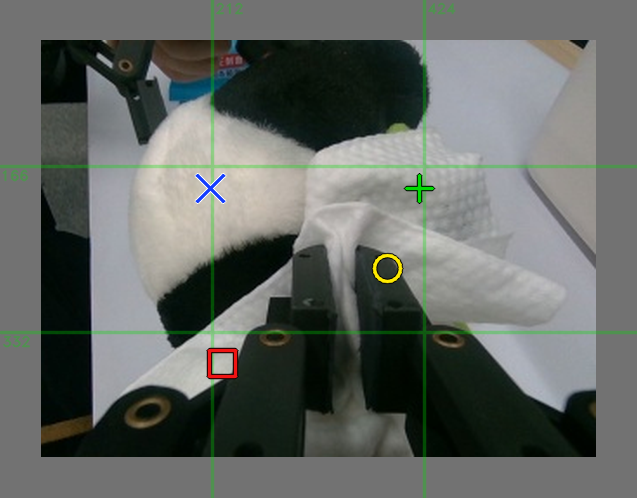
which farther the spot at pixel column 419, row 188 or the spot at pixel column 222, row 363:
The spot at pixel column 419, row 188.
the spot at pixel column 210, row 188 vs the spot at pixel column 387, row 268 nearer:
The spot at pixel column 387, row 268.
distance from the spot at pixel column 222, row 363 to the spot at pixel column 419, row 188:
7 cm.
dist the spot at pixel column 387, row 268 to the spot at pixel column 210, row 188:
8 cm.
